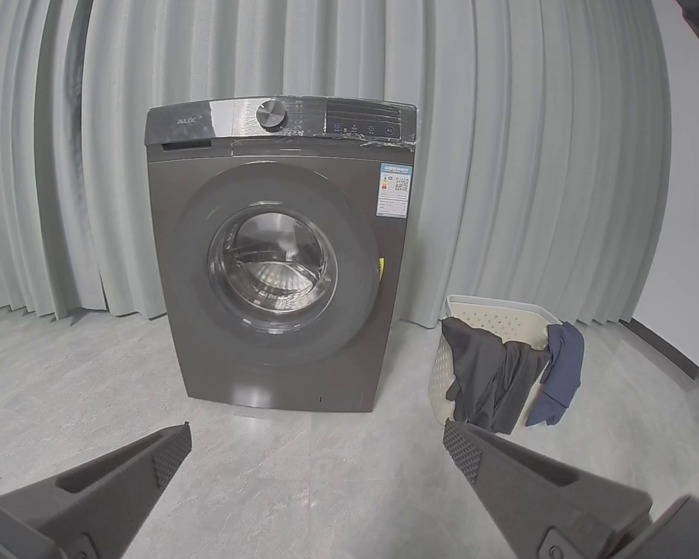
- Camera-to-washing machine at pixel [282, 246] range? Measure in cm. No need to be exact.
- 62 cm
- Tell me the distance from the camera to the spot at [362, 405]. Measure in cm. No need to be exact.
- 77 cm
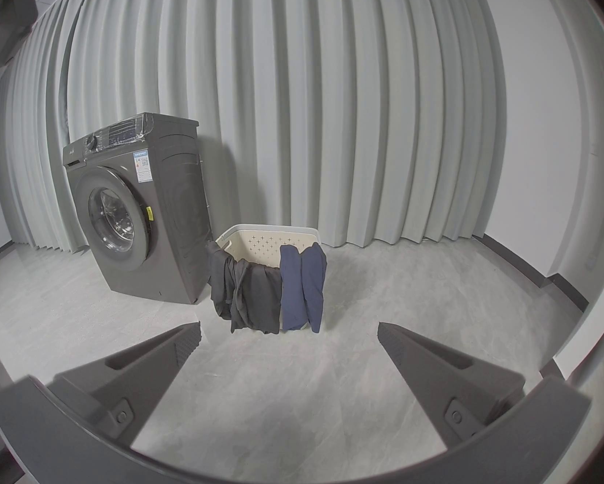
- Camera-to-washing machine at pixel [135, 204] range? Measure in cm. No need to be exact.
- 51 cm
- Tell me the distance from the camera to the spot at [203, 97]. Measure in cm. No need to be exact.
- 80 cm
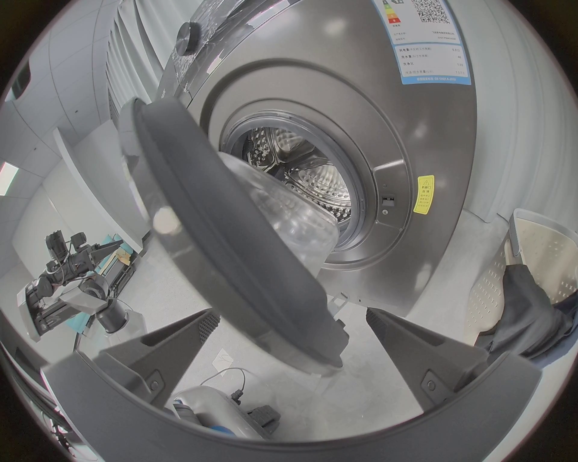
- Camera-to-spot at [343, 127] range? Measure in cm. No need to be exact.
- 15 cm
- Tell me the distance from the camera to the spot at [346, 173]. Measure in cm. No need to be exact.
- 20 cm
